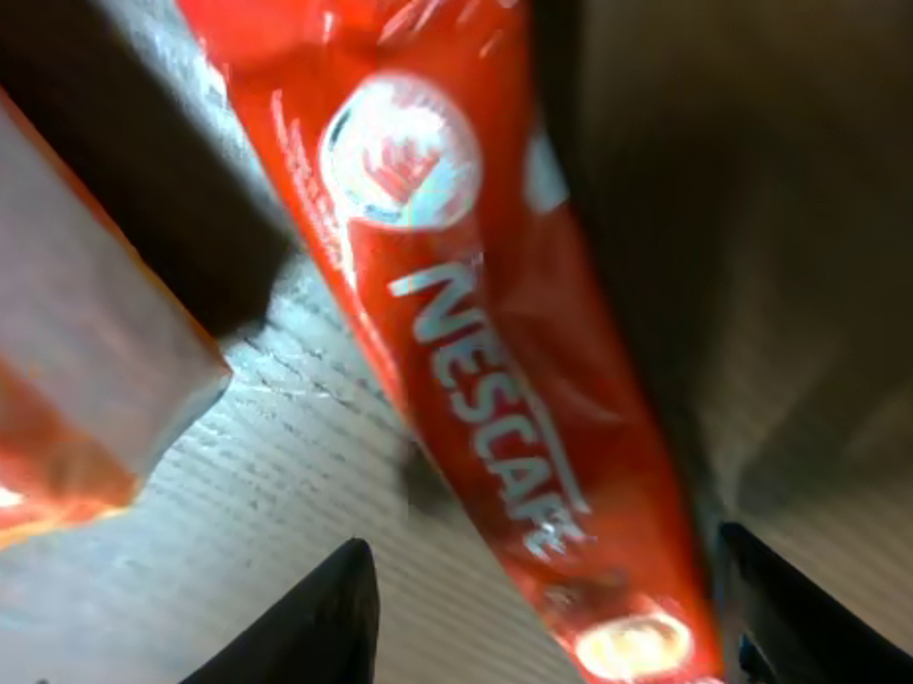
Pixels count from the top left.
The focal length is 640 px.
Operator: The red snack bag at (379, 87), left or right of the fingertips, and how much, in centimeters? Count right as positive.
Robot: -1.4
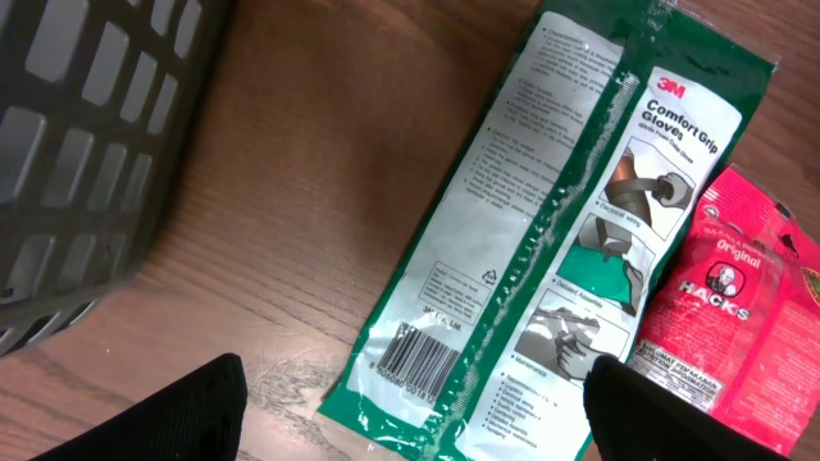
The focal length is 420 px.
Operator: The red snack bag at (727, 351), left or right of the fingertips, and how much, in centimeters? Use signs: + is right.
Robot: +16.4
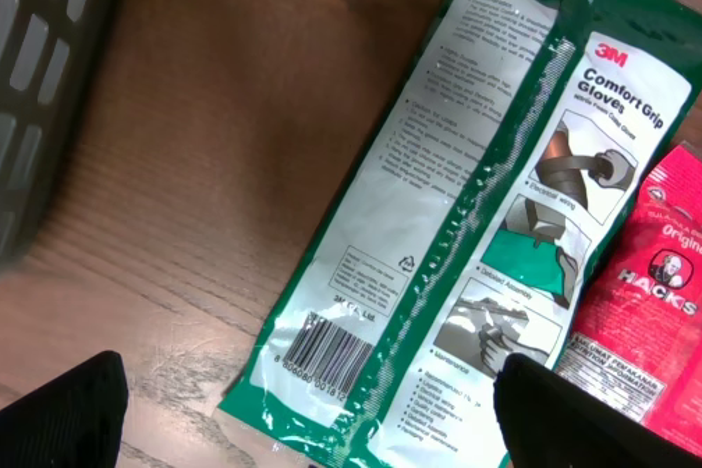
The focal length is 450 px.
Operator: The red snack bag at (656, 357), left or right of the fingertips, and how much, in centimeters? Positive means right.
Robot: +16.4
